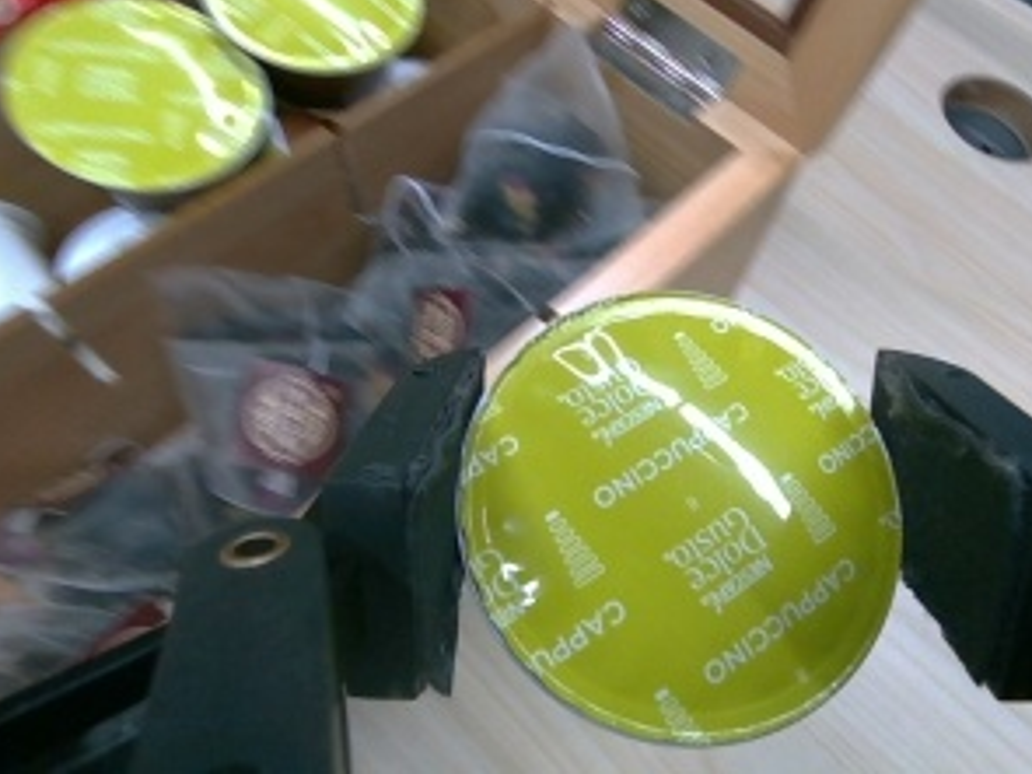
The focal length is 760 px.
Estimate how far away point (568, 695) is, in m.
0.069
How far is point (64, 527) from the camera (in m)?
0.160
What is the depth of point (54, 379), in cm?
15.6
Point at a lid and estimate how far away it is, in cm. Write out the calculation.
Pixel: (680, 506)
Endpoints: (517, 357), (841, 681)
Span in pixels = √((841 − 517)² + (681 − 357)²) = 458 px
True span ≈ 4.5 cm
Distance from the camera = focal length × true span ÷ span in pixels = 760 × 4.5 ÷ 458 = 7.5 cm
